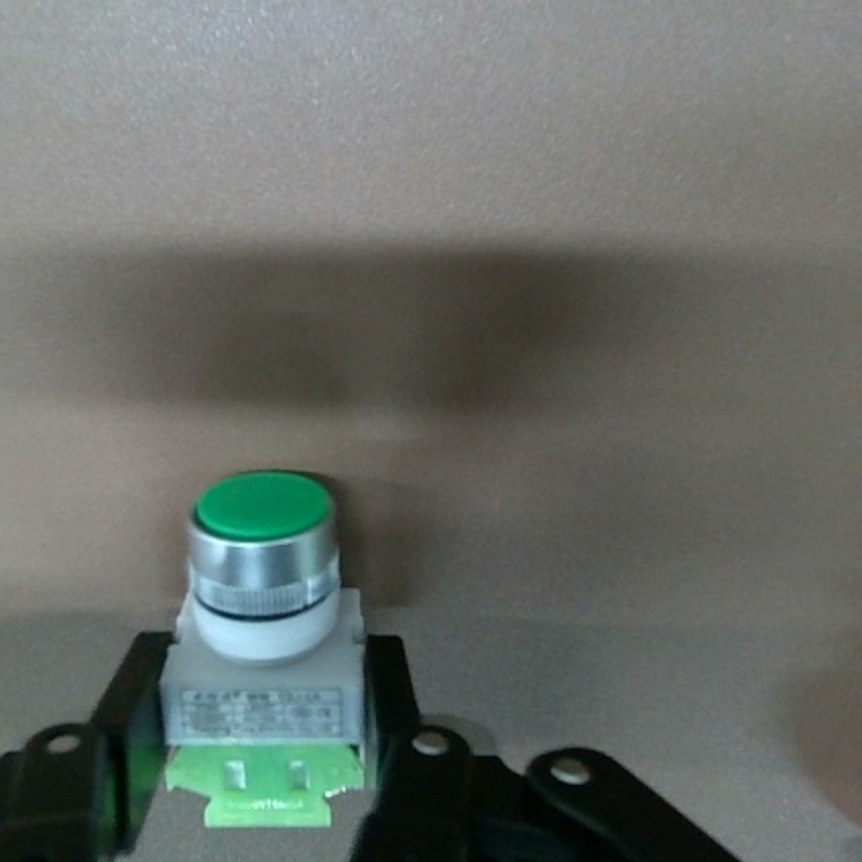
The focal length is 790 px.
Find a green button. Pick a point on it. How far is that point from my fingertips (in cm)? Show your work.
Where the fingertips would meet: pixel (267, 680), depth ≈ 16.4 cm
Green button: pixel (255, 507), depth ≈ 14.3 cm
Ahead = object depth - fingertip depth = 14.3 - 16.4 = -2.1 cm
Right of the fingertips ≈ -0.1 cm
Down from the fingertips ≈ -4.0 cm
Total distance = sqrt(ahead^2 + right^2 + down^2) = sqrt((-2.1)^2 + (-0.1)^2 + (-4.0)^2) = 4.5 cm
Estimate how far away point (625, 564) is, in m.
0.162
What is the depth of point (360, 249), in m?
0.141
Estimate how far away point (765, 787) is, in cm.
18.1
